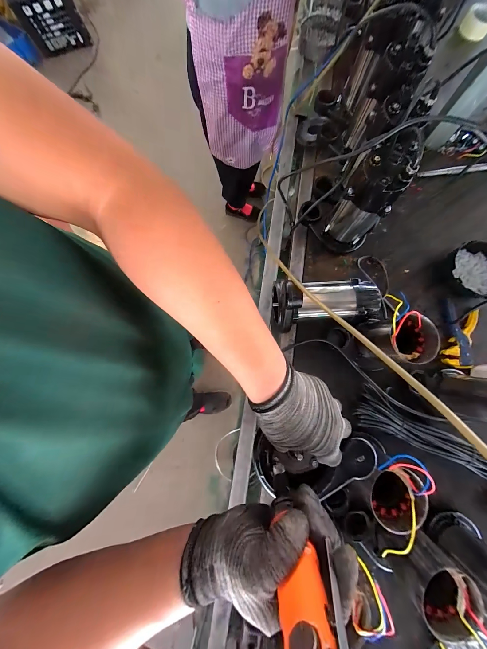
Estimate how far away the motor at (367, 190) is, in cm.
50.7
